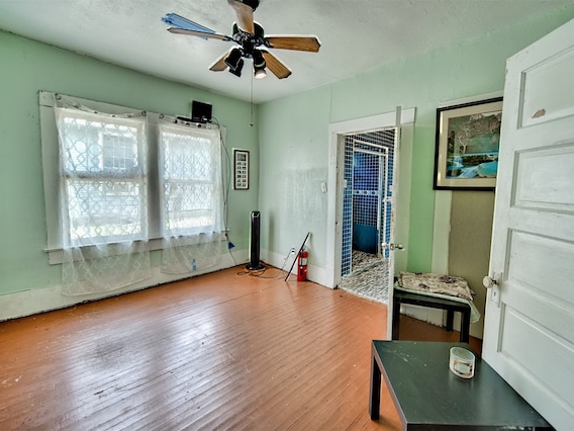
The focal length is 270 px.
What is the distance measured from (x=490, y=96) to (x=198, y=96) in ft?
11.3

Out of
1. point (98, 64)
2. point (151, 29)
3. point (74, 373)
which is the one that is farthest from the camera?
point (98, 64)

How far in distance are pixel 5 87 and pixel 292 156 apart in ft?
10.0

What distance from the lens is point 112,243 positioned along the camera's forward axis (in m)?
3.15

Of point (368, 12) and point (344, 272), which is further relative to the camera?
point (344, 272)

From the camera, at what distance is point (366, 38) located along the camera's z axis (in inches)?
92.8

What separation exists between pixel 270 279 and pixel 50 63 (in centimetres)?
342

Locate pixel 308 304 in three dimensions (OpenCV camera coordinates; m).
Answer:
(0.26, 1.02, 3.08)

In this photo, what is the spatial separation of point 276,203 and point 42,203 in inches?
110

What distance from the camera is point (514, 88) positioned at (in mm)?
1270

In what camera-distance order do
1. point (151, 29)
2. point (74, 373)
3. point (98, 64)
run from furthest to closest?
point (98, 64) → point (151, 29) → point (74, 373)

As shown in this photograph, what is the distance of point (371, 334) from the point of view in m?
2.44

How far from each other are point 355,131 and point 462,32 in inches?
51.2

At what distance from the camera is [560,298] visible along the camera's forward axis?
1003 millimetres

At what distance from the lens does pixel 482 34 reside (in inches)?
86.4

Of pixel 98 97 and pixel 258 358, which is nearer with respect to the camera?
pixel 258 358

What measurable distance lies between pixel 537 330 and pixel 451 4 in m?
2.14

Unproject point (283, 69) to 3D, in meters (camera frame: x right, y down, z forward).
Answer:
(-0.02, -1.27, 2.33)

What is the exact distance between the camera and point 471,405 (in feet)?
3.62

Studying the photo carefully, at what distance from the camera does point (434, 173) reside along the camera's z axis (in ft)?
8.13

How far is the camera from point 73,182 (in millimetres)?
2842

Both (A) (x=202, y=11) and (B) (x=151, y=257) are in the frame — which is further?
(B) (x=151, y=257)

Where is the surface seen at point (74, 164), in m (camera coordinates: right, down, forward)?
(-2.18, -0.53, 2.84)
